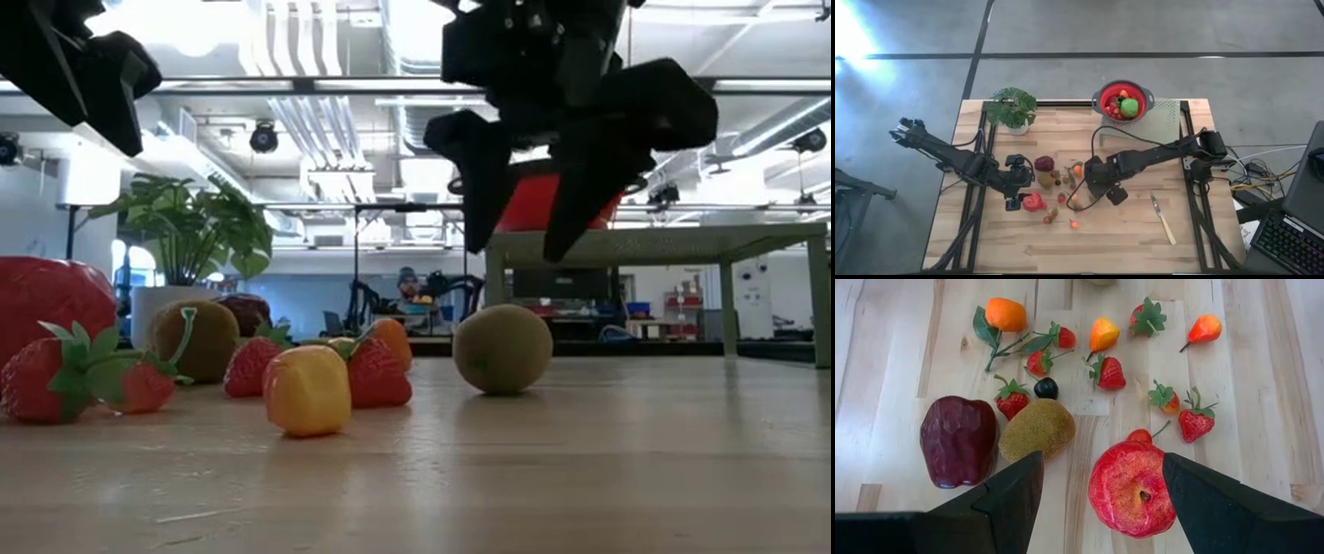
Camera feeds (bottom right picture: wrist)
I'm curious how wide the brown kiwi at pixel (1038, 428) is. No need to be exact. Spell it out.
seven centimetres
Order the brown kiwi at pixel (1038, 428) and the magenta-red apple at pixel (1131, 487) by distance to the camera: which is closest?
the magenta-red apple
